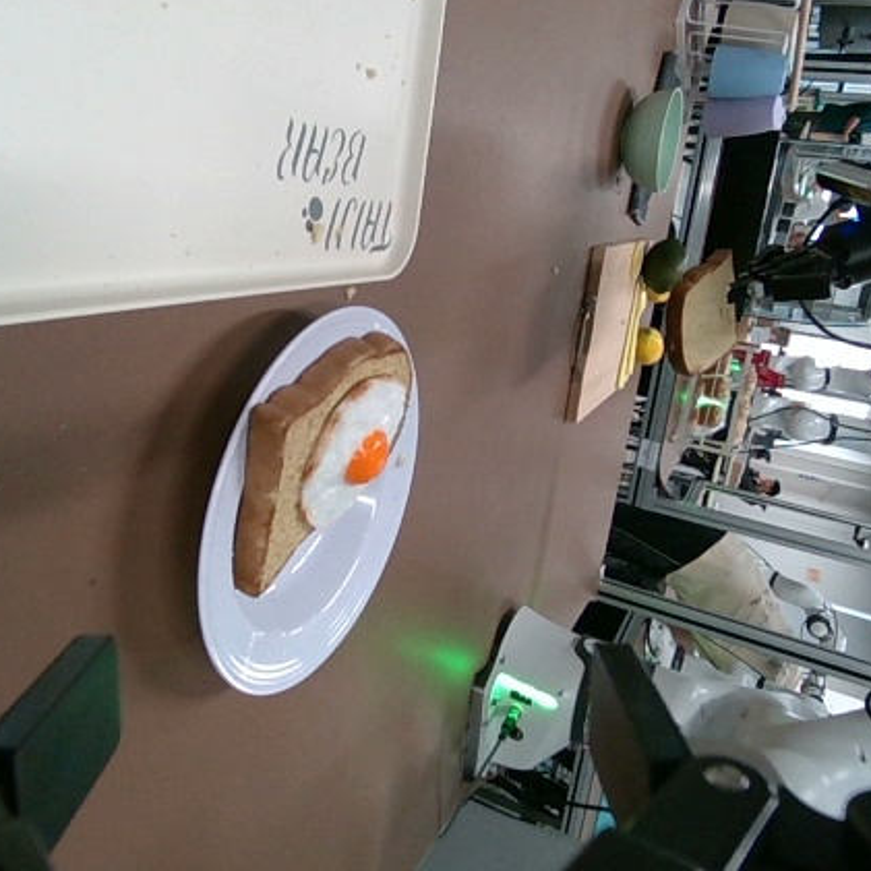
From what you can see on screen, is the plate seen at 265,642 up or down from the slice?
Down.

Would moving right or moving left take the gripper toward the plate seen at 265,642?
Left.

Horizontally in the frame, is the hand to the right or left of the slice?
Right.

